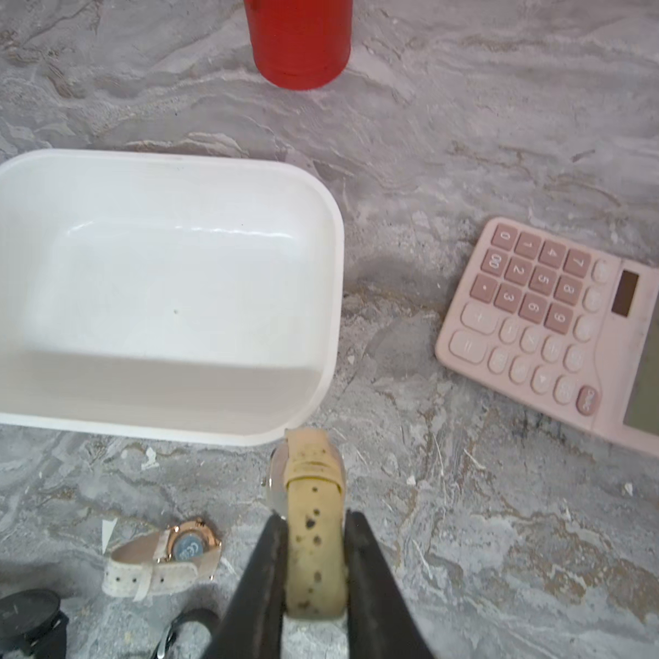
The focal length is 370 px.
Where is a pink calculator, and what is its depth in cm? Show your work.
Position in the image: (587, 333)
Endpoints: (554, 418), (608, 254)
Span in pixels = √((608 − 554)² + (418 − 254)²) = 173 px
Actual span ≈ 12.0 cm
Depth = focal length × actual span ÷ span in pixels = 370 × 12.0 ÷ 173 = 25.7 cm
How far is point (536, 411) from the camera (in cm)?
25.9
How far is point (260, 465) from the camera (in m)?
0.256
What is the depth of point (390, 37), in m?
0.349
